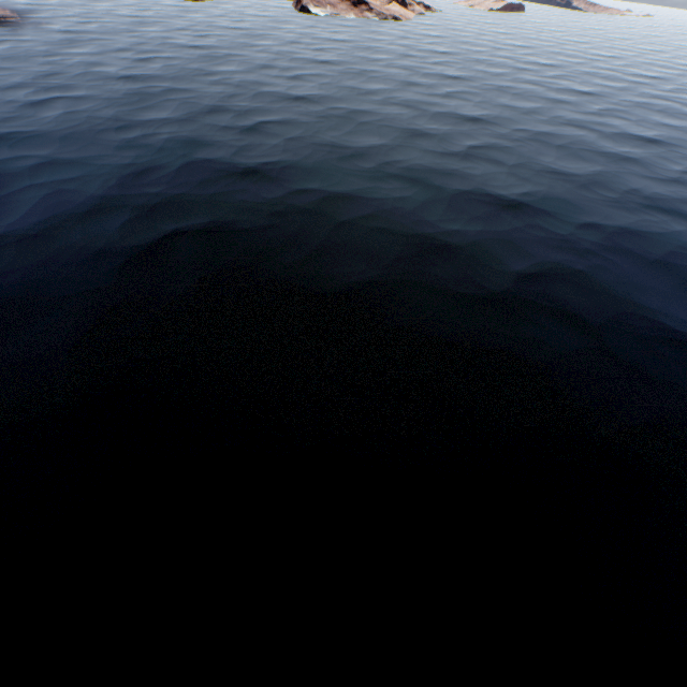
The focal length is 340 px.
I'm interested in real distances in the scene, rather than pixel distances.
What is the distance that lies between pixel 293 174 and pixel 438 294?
51.4ft

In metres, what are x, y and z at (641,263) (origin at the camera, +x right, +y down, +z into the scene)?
(18.59, -4.99, 21.44)

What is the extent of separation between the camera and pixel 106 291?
1623cm

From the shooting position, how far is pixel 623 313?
18.0 meters

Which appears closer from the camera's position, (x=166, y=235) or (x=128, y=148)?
(x=166, y=235)

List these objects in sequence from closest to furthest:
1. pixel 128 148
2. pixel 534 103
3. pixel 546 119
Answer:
pixel 128 148, pixel 546 119, pixel 534 103

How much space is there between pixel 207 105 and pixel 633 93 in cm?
6419

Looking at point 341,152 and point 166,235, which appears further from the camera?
point 341,152

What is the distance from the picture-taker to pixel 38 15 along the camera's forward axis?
2350 inches

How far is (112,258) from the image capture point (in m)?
17.9

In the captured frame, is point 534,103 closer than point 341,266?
No

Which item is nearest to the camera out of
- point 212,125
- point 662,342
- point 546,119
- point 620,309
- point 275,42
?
point 662,342

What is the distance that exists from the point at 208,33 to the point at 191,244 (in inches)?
2578

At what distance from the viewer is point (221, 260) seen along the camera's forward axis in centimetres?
1847

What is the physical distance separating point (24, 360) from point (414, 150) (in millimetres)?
31580

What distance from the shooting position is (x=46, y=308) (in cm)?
1524

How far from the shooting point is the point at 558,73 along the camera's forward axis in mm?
60344

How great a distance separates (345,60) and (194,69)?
23.7 m

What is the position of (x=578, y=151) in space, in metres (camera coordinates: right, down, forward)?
(23.32, -19.05, 34.16)

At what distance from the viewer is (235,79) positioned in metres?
42.0

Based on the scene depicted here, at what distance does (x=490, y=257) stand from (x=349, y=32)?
264ft

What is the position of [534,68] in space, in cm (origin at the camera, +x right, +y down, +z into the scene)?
(3437, -4967, 6197)

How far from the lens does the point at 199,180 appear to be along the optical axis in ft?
79.5
